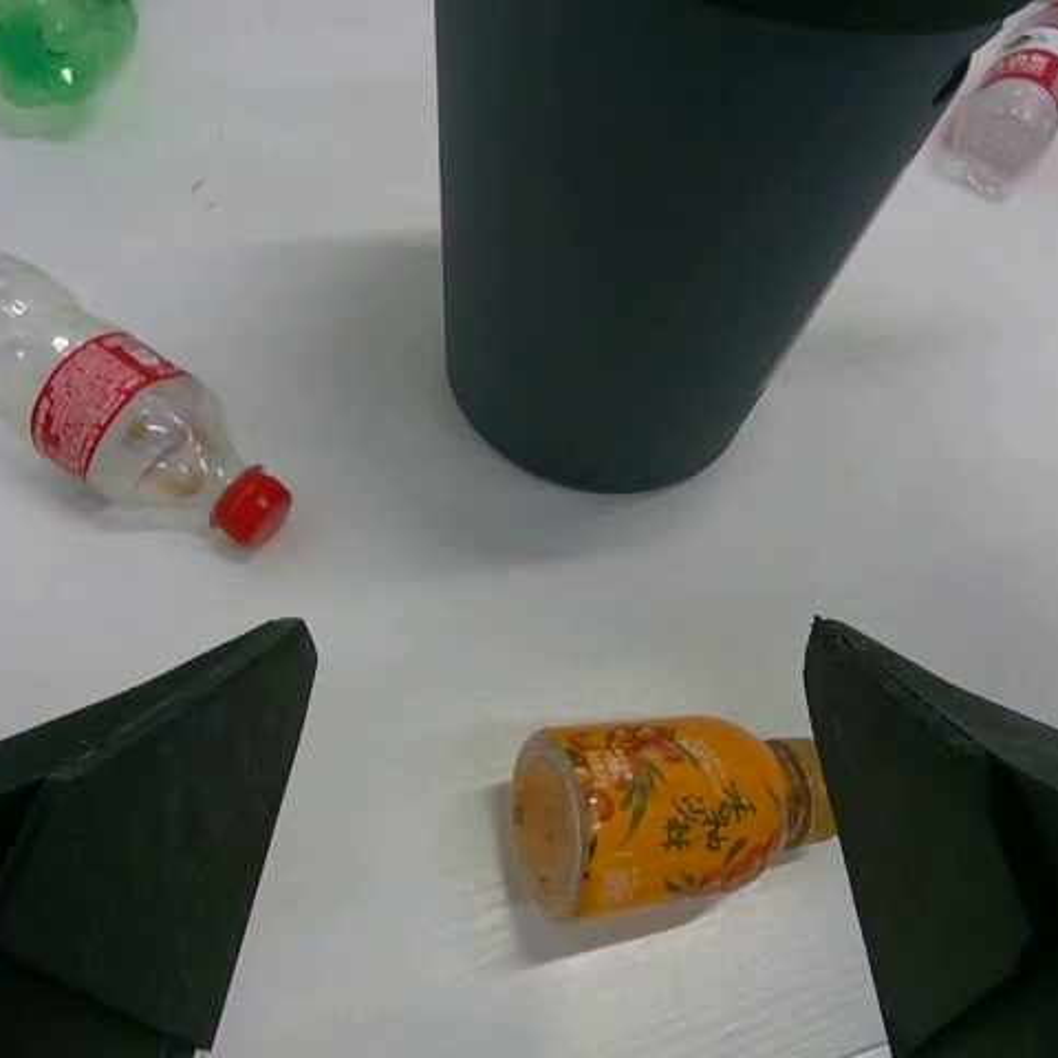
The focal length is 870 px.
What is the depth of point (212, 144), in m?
0.483
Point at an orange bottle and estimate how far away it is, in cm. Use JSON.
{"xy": [664, 810], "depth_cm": 27.5}
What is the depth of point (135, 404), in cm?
33.0
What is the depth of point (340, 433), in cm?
39.8
